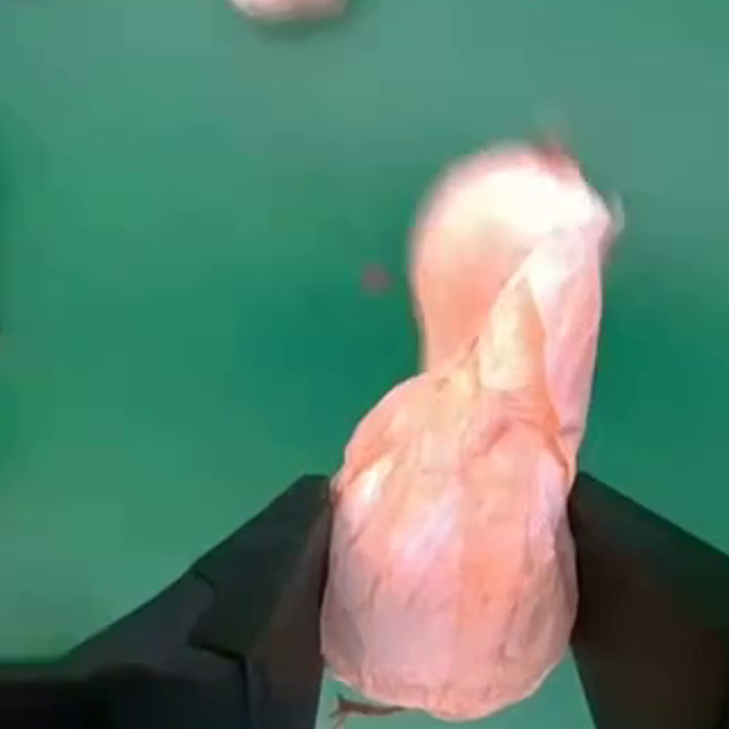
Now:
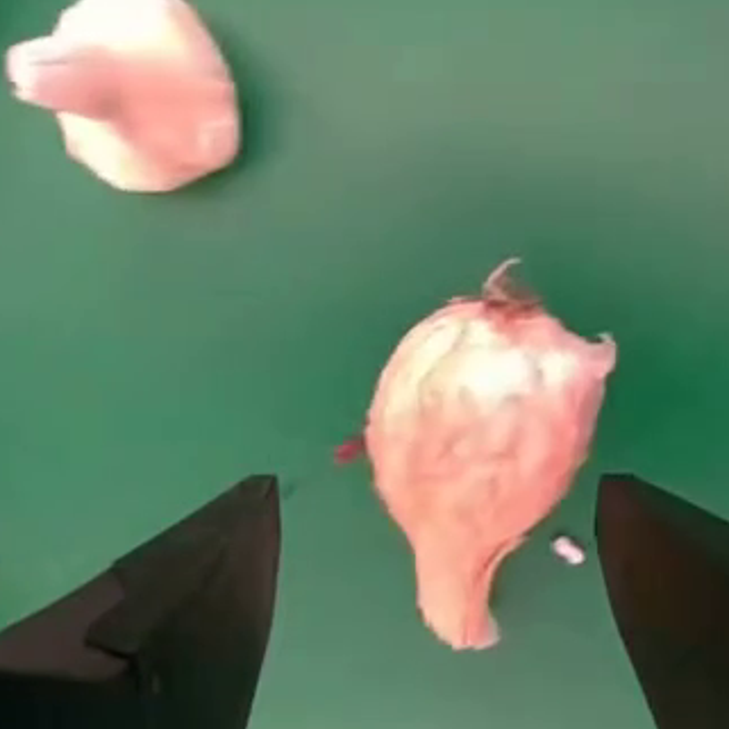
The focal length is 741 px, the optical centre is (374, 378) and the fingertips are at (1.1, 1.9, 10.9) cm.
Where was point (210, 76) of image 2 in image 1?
out of view
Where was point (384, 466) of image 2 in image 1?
[425, 276]
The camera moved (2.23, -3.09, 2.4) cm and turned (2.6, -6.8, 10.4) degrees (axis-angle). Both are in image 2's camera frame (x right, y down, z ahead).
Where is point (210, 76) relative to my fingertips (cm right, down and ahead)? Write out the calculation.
Match in image 1: out of view, so can't triangulate
Estimated depth ≈ 12.5 cm
Right of the camera = (x − centre x) × depth / focal length = (210 − 374) × 12.5 / 741 = -2.8 cm
Down from the camera = (y − centre y) × depth / focal length = (76 − 378) × 12.5 / 741 = -5.1 cm
Offset = (right, down, depth) − fingertips = (-2.8, -5.1, 12.5) − (1.1, 1.9, 10.9) = (-3.9, -7.0, 1.6) cm
Would the fingertips close on that exact spot? no
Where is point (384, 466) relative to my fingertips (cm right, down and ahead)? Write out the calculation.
Match in image 1: (425, 276)
Lens distortion: small
With the camera's turn undone = (425, 276) rotated by (-2.6, 6.8, -10.4) degrees = (497, 293)
Disparity in y = 293 − 466 = -173 px
Pixels from centre = 293 − 378 = -85 px
Depth = (focal length × move down − pixels from centre × move ahead) / disparity = (741 × (-3.09) − (-85) × 2.4) / (-173) = (-2289.69 − (-204)) / (-173) = -2085.69 / (-173) = 12.1 cm
Right of the camera = (x − centre x) × depth / focal length = (384 − 374) × 12.1 / 741 = 0.2 cm
Down from the camera = (y − centre y) × depth / focal length = (466 − 378) × 12.1 / 741 = 1.4 cm
Offset = (right, down, depth) − fingertips = (0.2, 1.4, 12.1) − (1.1, 1.9, 10.9) = (-0.9, -0.5, 1.2) cm
Would the fingertips close on that exact spot? maybe
